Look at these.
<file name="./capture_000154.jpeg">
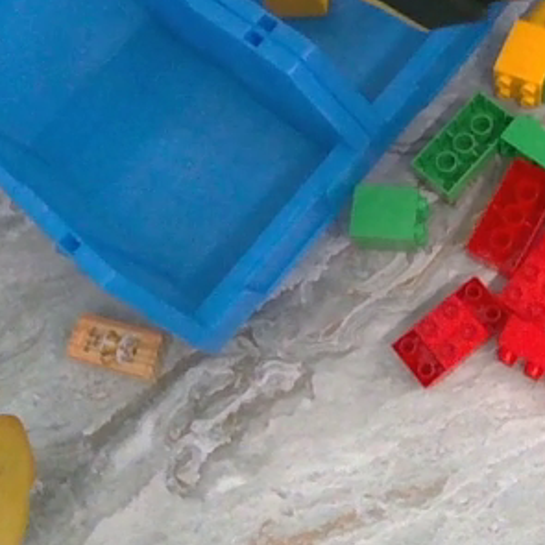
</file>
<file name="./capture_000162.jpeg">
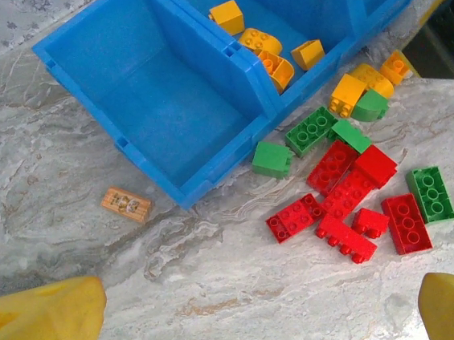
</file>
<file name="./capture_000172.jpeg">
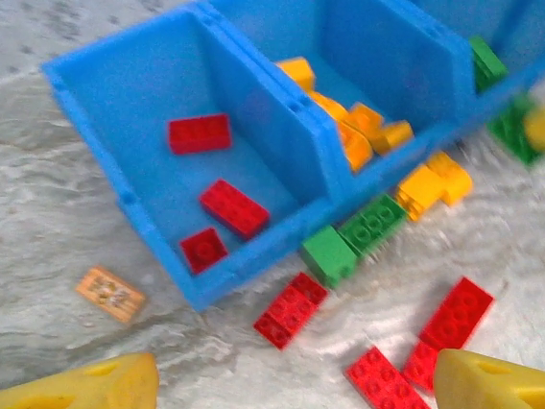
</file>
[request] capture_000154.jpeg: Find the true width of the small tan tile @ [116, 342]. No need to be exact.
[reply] roughly 3 cm
